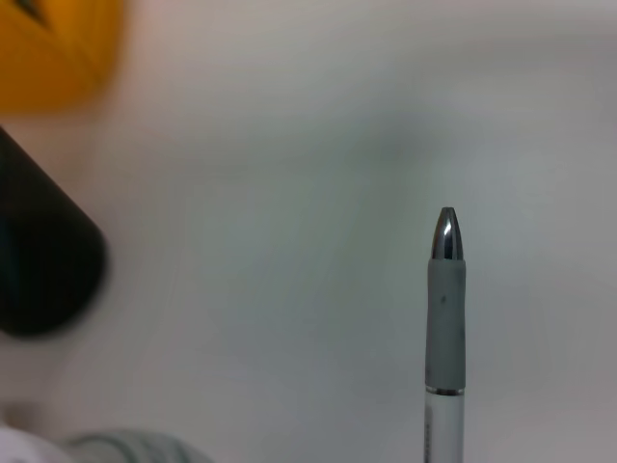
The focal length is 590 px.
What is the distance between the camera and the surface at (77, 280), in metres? The depth is 0.320 metres.
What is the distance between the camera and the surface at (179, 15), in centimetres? Maybe 41.9 centimetres.
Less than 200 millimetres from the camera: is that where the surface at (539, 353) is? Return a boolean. false
